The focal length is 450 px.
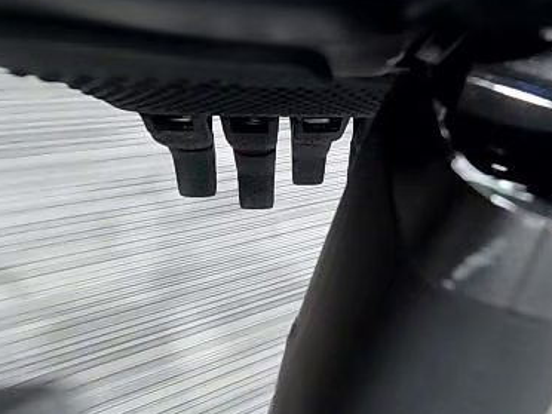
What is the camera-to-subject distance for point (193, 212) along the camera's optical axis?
0.61 meters

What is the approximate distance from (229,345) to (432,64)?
60.3cm

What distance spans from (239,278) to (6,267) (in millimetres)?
265

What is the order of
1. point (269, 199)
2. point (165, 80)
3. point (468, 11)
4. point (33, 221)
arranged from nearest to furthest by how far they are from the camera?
point (468, 11), point (165, 80), point (269, 199), point (33, 221)

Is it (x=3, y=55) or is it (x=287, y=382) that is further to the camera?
(x=287, y=382)

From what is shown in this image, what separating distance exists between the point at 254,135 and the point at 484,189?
7.9 centimetres

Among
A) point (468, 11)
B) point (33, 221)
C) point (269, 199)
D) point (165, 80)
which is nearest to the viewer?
point (468, 11)

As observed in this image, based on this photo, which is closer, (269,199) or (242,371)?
(269,199)

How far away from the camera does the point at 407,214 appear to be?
0.07 m

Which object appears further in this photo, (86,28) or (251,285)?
(251,285)

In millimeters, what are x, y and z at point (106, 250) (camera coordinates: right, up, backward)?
(-203, -51, -579)

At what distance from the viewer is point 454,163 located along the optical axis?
0.217 feet

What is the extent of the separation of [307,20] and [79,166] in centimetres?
56.2

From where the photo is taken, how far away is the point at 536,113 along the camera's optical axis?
0.06m

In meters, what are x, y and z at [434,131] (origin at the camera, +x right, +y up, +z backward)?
(0.025, 0.012, -0.068)

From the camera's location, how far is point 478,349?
70 millimetres

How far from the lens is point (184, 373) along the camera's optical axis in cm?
61.1

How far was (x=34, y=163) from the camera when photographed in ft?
1.82

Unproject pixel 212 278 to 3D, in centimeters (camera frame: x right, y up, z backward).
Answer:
(-8.1, -9.3, -62.1)

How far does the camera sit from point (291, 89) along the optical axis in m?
0.08

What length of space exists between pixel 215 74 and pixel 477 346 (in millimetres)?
59

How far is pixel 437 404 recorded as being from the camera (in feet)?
0.24
